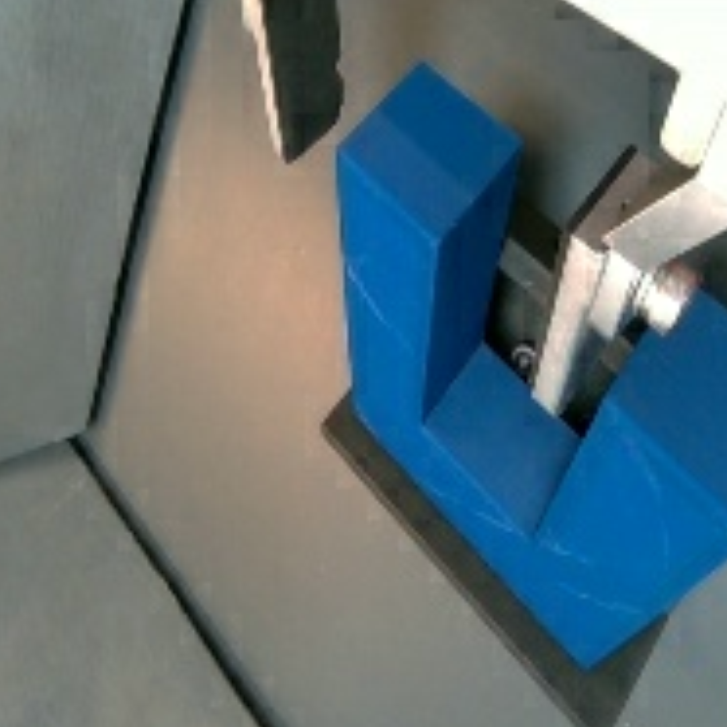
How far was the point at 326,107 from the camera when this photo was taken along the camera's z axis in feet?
0.55

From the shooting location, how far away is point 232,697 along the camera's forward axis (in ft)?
1.04

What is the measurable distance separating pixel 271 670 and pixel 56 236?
196 mm

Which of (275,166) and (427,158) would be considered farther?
(275,166)

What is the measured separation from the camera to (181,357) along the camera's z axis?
0.32 meters

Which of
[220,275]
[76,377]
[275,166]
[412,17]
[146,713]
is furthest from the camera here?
[76,377]

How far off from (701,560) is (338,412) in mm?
133

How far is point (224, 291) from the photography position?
11.52 inches

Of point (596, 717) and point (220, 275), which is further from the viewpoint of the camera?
point (220, 275)

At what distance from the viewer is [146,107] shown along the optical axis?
0.946ft

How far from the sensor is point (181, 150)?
0.29 m

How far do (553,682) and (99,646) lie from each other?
247 mm

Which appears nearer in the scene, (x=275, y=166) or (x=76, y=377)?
(x=275, y=166)

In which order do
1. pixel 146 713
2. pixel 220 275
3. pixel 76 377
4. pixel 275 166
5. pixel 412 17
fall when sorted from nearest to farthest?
pixel 412 17
pixel 275 166
pixel 220 275
pixel 146 713
pixel 76 377

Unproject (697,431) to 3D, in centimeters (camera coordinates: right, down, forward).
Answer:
(6.2, 0.9, 10.9)

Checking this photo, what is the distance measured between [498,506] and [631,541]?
4.8cm

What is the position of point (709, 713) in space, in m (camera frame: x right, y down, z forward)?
(0.116, 0.088, 0.198)

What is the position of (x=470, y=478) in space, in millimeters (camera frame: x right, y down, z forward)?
(31, 25, 176)

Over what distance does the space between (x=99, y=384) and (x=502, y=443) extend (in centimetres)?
26.3

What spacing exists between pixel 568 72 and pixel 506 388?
0.267ft

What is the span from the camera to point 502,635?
195mm

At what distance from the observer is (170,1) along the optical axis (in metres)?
0.27

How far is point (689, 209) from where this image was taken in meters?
0.09
